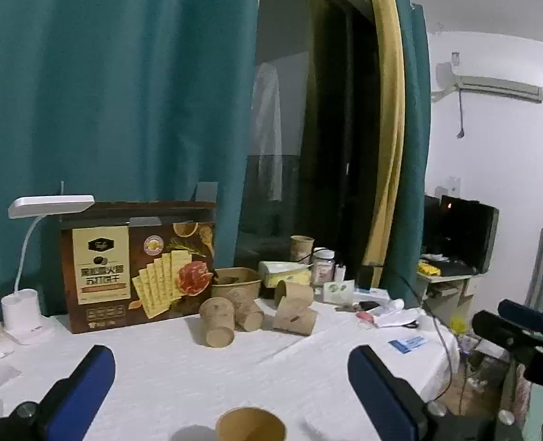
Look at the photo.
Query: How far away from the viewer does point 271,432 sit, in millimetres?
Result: around 244 millimetres
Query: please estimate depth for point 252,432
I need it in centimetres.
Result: around 25.5 centimetres
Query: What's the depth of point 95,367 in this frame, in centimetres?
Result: around 7.9 centimetres
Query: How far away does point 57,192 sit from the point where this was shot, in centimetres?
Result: around 47.9 centimetres
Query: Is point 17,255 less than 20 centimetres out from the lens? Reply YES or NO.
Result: NO
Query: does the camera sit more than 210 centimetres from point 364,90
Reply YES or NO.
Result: NO
